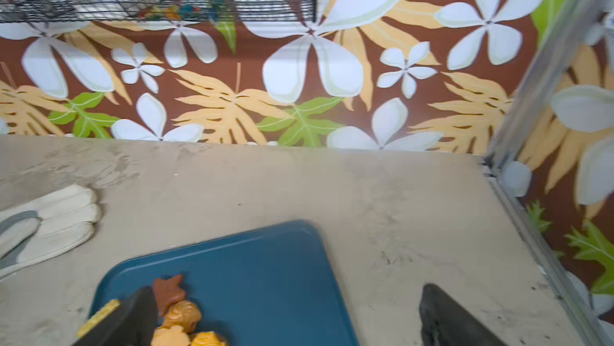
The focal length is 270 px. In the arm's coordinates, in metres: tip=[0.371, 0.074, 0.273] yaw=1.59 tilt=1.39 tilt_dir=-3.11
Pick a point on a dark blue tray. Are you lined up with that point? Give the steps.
Dark blue tray: at (260, 283)
Spot straight below the gripper: below the image
Error right in the image ~ -0.049 m
Error up in the image ~ 0.136 m
Image right, in the arm's axes = (cos(yaw), sin(yaw)) = (cos(1.59), sin(1.59)) = (-0.019, 1.000)
Image up, in the arm's axes = (-sin(yaw), cos(yaw)) = (-1.000, -0.019)
Move = error right * image right + error up * image up = -0.049 * (-0.019, 1.000) + 0.136 * (-1.000, -0.019) = (-0.135, -0.052) m
New position = tip + move = (0.371, 0.074) + (-0.135, -0.052) = (0.236, 0.022) m
Distance to move = sqrt((-0.135)**2 + (-0.052)**2) = 0.145 m
Lined up (within 0.02 m)? 0.145 >= 0.02, so no
